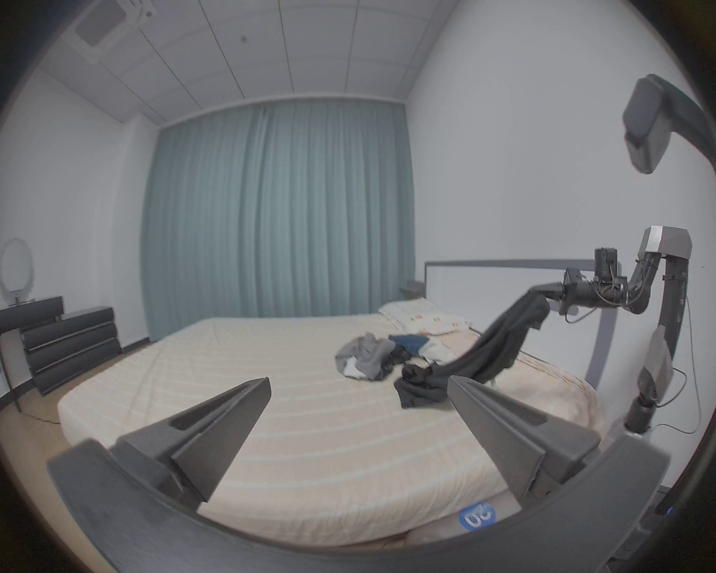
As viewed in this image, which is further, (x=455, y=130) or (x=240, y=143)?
(x=240, y=143)

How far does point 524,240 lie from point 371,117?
85.24 inches

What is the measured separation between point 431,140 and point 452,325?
1609 mm

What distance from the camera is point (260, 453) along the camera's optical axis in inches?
13.34

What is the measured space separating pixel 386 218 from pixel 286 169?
1181 millimetres

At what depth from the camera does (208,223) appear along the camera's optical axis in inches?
67.60

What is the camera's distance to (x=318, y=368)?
78.0 centimetres

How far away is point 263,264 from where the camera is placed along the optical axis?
1845mm

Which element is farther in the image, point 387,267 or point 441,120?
point 387,267

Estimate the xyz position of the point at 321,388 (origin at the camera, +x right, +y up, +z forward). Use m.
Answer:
(-0.129, -0.365, 0.637)

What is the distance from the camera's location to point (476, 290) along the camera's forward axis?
3.492 feet

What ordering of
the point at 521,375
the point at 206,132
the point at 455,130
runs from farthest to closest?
1. the point at 206,132
2. the point at 455,130
3. the point at 521,375

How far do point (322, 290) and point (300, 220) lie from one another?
0.743 m

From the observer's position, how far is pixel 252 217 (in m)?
1.780

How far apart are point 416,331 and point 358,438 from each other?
764mm

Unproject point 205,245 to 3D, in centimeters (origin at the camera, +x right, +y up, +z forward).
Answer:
(-164.0, 43.9, 173.6)

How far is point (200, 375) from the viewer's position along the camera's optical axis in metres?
0.624

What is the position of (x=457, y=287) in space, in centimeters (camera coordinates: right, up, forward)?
(69.6, -1.0, 126.1)

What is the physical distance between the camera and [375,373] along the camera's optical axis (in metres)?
0.676

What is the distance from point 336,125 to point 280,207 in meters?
1.150

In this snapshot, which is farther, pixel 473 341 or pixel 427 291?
pixel 427 291

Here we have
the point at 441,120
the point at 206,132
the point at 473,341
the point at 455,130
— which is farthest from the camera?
the point at 206,132

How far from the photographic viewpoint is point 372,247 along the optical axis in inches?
77.88
